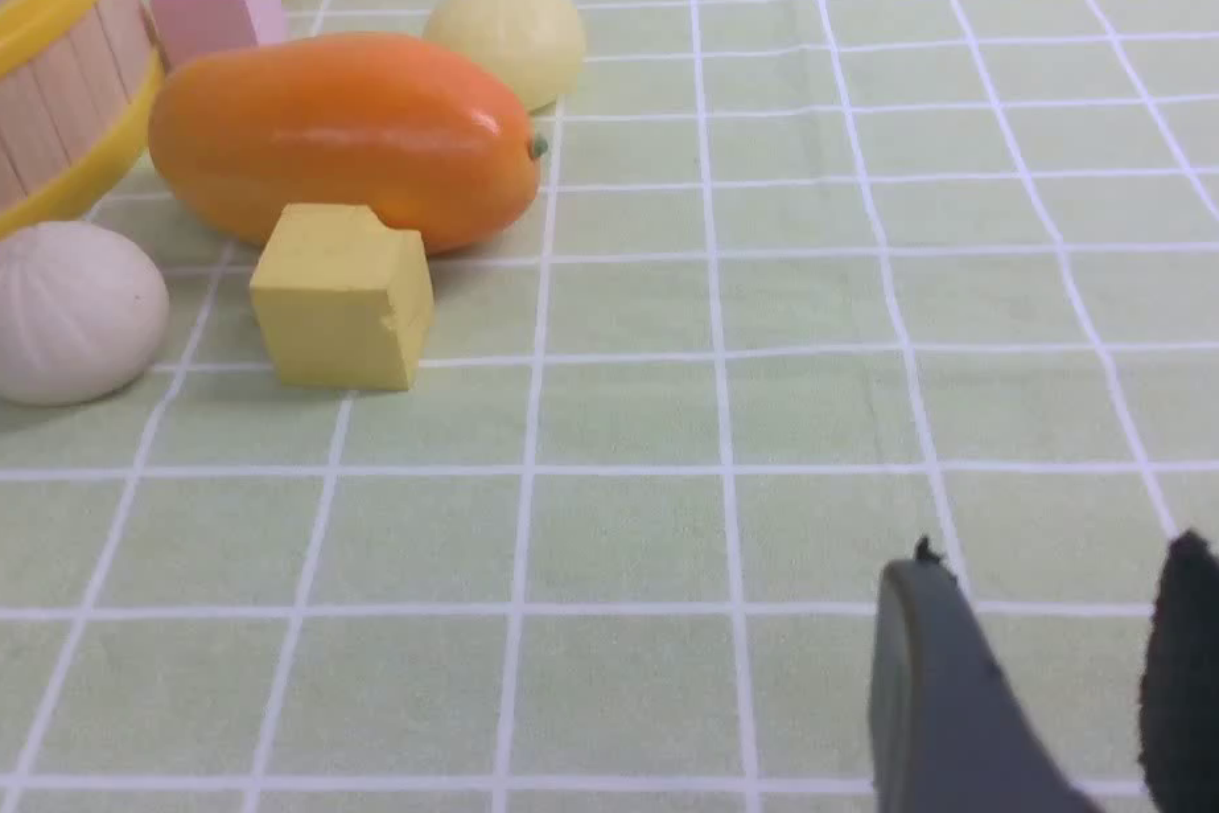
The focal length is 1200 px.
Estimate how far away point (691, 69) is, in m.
0.42
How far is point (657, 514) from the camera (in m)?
0.28
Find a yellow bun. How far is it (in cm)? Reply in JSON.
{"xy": [507, 38], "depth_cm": 38.6}
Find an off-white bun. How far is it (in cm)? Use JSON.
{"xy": [60, 311], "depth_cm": 29.7}
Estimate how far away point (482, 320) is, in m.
0.33
